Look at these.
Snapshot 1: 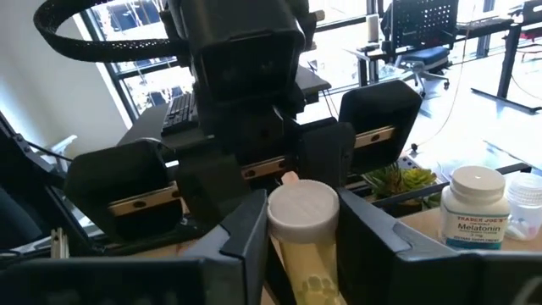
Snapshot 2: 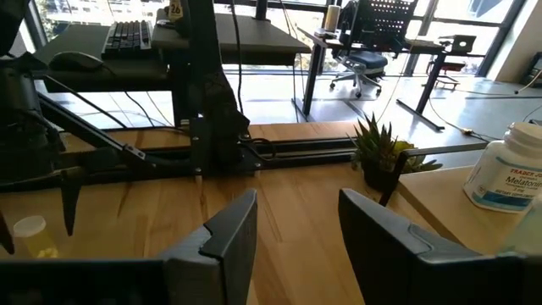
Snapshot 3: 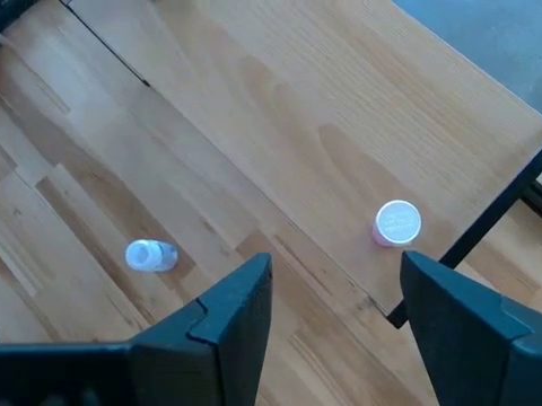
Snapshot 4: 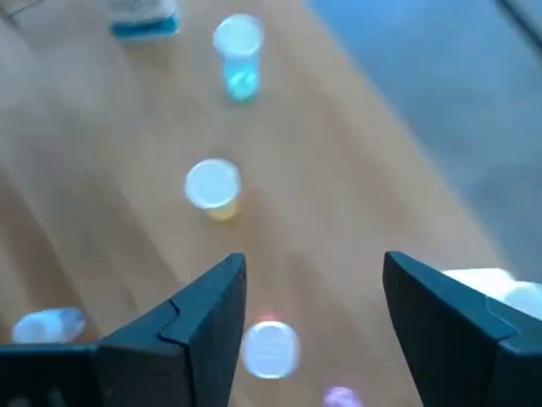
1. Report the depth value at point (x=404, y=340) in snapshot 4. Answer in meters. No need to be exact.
0.1 meters
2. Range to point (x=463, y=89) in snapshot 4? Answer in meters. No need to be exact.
1.4 meters
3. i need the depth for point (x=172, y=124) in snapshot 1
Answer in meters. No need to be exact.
1.0 meters
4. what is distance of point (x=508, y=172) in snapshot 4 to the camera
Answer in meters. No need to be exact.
1.3 meters
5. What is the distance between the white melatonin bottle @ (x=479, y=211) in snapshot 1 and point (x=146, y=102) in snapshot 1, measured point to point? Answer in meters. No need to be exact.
3.5 meters
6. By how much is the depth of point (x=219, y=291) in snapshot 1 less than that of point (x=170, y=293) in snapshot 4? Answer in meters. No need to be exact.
0.3 meters
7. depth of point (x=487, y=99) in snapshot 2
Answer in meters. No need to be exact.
3.7 meters
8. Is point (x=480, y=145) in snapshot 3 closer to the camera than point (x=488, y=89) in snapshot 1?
Yes
